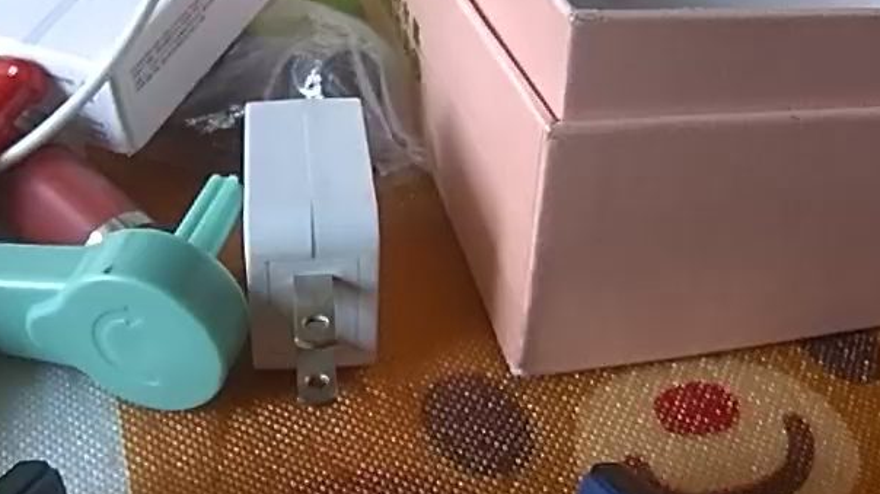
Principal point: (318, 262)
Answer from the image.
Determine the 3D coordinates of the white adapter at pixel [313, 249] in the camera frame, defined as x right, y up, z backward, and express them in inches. (0.0, -0.1, -6.7)
